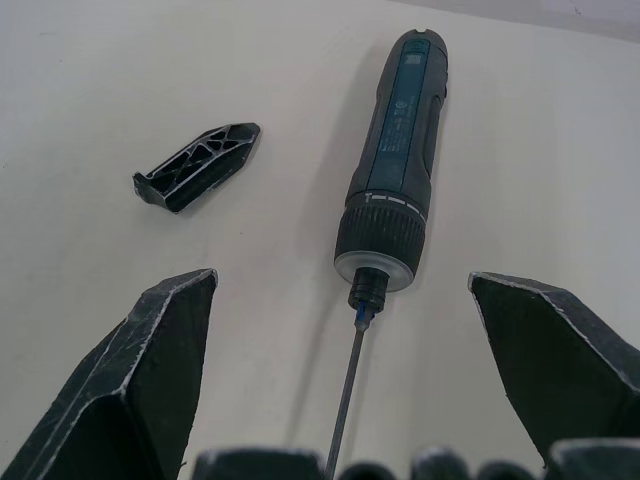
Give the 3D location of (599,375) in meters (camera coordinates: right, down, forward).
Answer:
(0.044, 0.022, 0.061)

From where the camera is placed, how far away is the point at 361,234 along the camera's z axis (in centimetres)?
15.6

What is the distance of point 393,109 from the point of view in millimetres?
193

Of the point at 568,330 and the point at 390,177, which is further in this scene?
the point at 390,177

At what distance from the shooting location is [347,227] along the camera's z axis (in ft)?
0.535

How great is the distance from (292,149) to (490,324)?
139mm

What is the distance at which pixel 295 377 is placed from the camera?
0.145m

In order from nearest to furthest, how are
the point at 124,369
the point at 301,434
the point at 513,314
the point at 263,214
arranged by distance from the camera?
the point at 124,369, the point at 513,314, the point at 301,434, the point at 263,214

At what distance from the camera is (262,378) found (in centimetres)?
14.4

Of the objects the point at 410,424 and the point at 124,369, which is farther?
the point at 410,424

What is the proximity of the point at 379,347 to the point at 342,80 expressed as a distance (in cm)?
16.2

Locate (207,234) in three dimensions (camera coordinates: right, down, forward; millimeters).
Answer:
(-51, -1, 176)

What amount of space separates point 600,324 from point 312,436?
0.098 meters

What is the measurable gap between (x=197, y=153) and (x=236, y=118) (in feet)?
0.107

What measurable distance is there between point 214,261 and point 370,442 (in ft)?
0.309

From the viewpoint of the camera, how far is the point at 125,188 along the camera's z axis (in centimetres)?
18.3

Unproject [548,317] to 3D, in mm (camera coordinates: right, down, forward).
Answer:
(42, 15, 72)

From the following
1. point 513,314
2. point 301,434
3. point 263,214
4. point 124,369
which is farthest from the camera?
point 263,214

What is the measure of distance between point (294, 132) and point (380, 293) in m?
0.104

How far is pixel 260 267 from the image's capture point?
0.169 meters

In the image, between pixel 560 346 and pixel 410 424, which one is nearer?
pixel 560 346

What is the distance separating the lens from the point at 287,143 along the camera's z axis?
0.206 metres

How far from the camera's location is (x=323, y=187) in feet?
0.628
